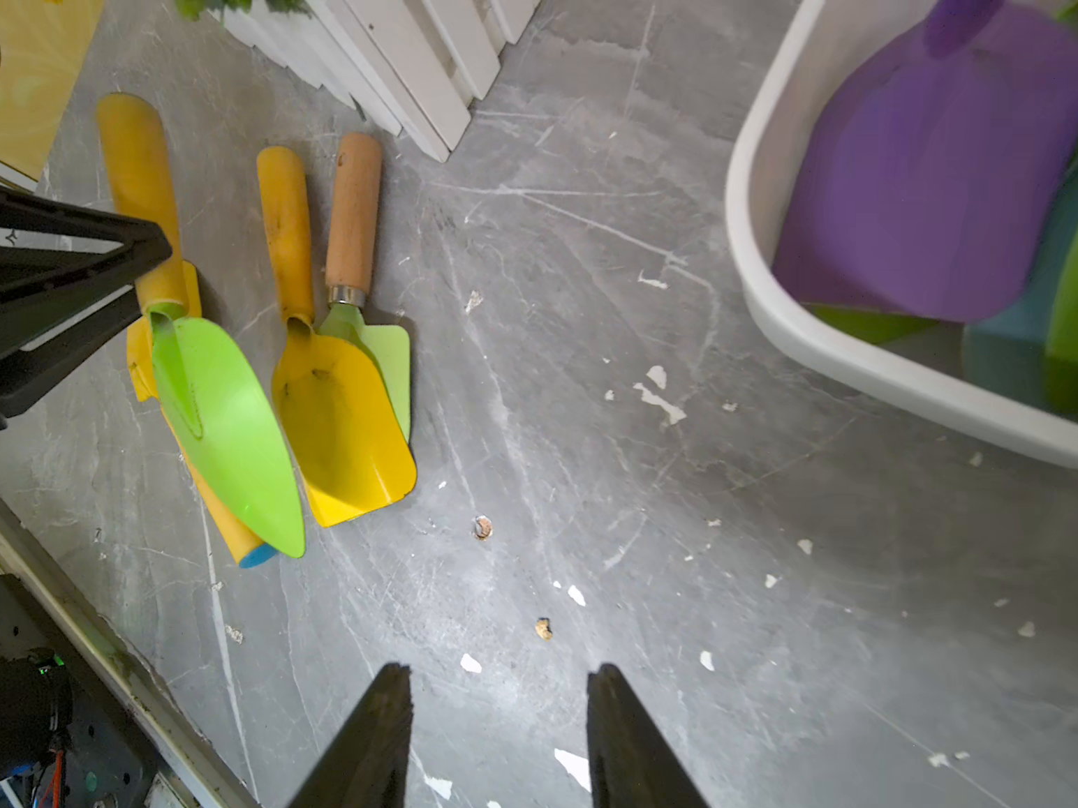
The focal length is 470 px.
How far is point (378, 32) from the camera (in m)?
0.184
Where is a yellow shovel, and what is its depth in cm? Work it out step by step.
Pixel: (329, 393)
Endpoints: (264, 224), (371, 510)
Size in the image = √((371 - 264)² + (510 - 224)²) = 305 px
Real size ≈ 15.5 cm
Distance = focal length × real size / size in the image = 470 × 15.5 / 305 = 23.9 cm
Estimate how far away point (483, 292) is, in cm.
23.6
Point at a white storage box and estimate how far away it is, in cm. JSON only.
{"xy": [1037, 434], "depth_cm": 10.8}
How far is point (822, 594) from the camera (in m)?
0.175
